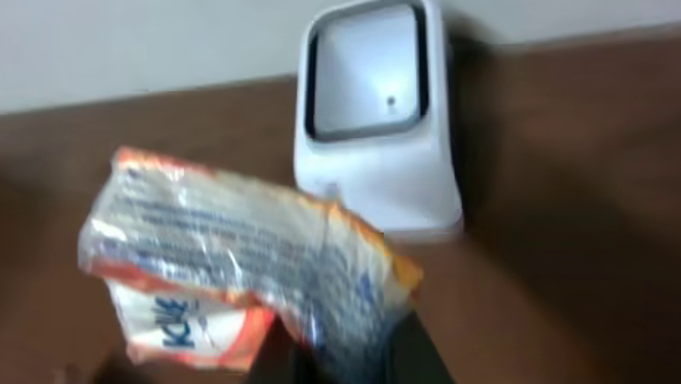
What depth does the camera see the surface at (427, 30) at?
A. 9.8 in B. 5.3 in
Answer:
A
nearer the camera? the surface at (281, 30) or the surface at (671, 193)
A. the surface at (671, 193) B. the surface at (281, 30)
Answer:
A
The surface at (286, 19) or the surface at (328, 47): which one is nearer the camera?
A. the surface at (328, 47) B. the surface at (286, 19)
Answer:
A
